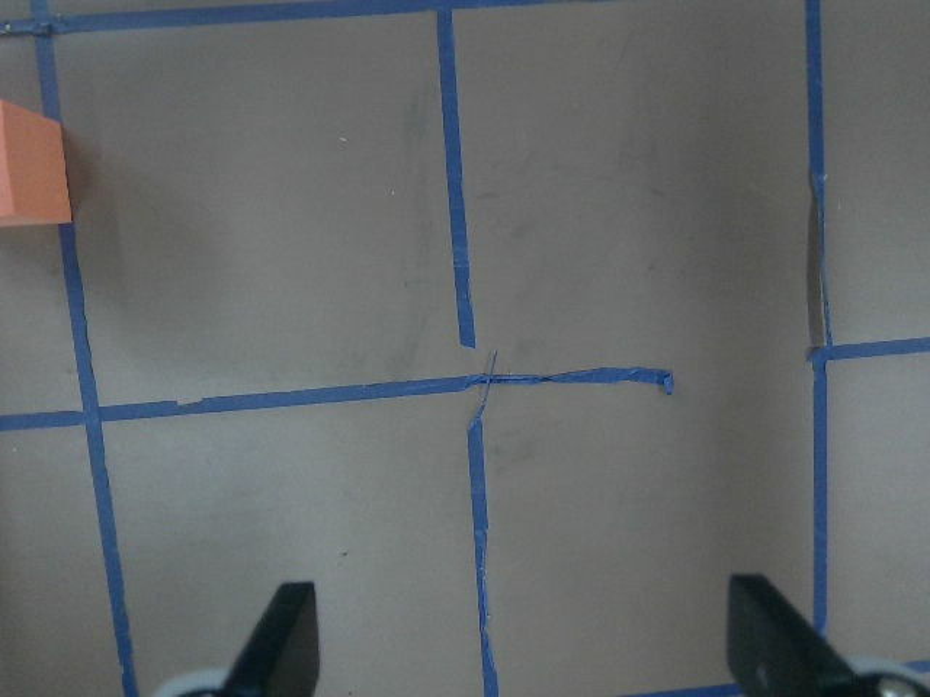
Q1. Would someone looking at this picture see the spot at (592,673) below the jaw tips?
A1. Yes.

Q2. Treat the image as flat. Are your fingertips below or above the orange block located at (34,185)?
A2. Below.

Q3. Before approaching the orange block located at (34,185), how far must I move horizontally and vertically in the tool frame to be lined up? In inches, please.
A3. Left by 10.2 in, then up by 5.0 in.

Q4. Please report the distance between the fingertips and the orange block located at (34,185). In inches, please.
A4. 14.6 in.

